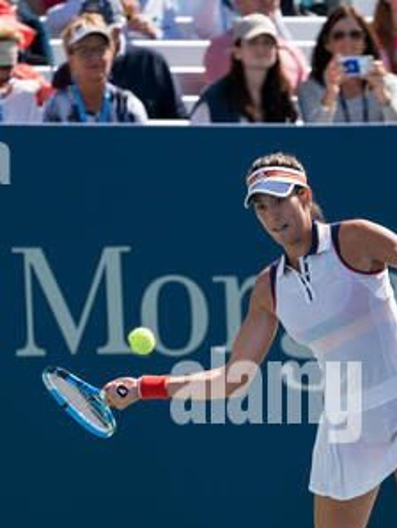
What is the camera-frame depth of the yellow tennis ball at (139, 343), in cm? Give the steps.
Opposite edges: (141, 326), (141, 356)
True size parallel to the image plane ≈ 9.0 cm
Size in pixels = 356 - 326 = 30 px
Focal length ≈ 3660 px
Depth = focal length · true size / size in pixels = 3660 · 9.0 / 30 = 1098.0 cm
